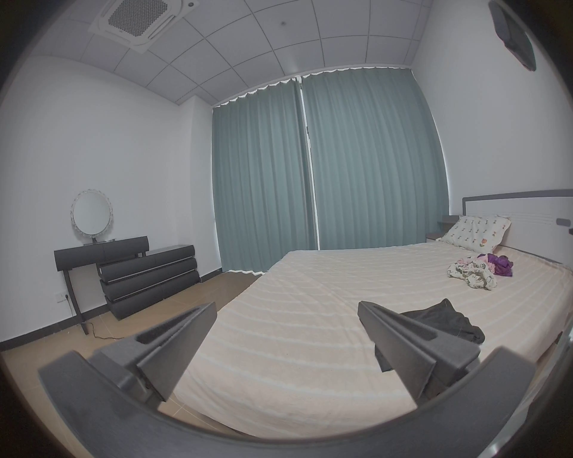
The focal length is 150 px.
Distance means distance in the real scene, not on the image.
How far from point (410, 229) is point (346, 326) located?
177.2cm

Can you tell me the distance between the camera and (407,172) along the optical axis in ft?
4.978

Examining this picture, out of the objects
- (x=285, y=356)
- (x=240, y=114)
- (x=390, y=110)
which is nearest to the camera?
(x=285, y=356)

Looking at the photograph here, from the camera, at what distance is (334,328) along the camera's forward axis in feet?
1.440

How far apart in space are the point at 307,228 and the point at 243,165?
50.53 inches

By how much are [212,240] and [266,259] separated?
88.2 centimetres

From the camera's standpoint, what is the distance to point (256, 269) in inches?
86.73

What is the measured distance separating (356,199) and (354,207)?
0.095 m

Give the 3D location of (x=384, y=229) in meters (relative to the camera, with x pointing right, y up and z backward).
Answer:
(1.186, 0.002, -1.667)

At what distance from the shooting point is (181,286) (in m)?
1.611

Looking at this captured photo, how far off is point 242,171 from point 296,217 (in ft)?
3.421

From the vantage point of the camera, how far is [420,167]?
4.785 feet

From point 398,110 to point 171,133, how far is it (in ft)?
10.773

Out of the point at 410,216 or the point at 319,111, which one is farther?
the point at 319,111

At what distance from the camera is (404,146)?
4.864 feet

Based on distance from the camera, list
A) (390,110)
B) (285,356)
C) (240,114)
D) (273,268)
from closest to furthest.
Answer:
1. (285,356)
2. (273,268)
3. (390,110)
4. (240,114)

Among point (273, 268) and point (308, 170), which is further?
point (308, 170)

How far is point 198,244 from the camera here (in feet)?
6.462

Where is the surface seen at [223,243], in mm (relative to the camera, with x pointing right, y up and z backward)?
(-984, -226, -2312)

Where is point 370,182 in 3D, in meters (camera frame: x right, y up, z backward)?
(1.011, 0.554, -1.666)

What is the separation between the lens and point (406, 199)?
1.560m

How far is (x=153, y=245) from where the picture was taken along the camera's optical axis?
1.655 metres

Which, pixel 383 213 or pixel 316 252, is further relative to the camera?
pixel 383 213
